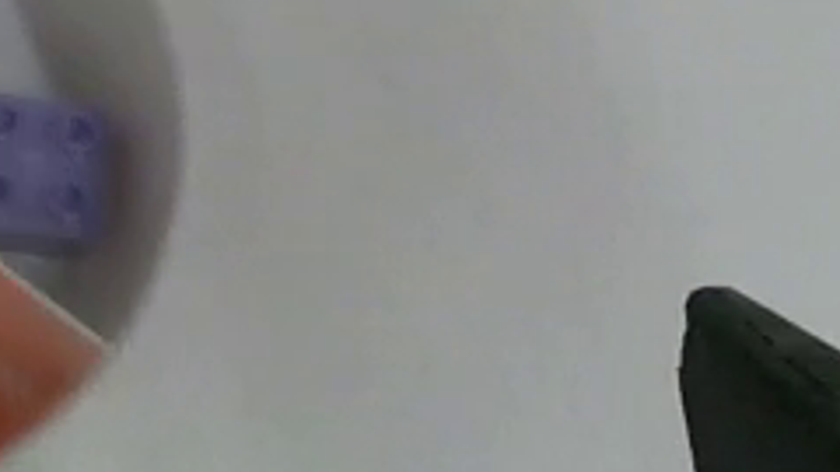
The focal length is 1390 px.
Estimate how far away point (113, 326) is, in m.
0.25
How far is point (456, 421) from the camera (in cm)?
37.2
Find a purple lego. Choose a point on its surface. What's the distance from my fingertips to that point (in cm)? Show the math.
Where the fingertips would meet: pixel (283, 328), depth ~ 14.9 cm
Purple lego: pixel (33, 173), depth ~ 27.8 cm
Forward = object depth - fingertip depth = 27.8 - 14.9 = 12.9 cm
Right of the fingertips ~ -5.5 cm
Down from the fingertips ~ -1.5 cm
Total distance = sqrt(forward**2 + right**2 + down**2) = sqrt(12.9**2 + (-5.5)**2 + (-1.5)**2) = 14.1 cm
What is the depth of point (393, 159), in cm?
38.9
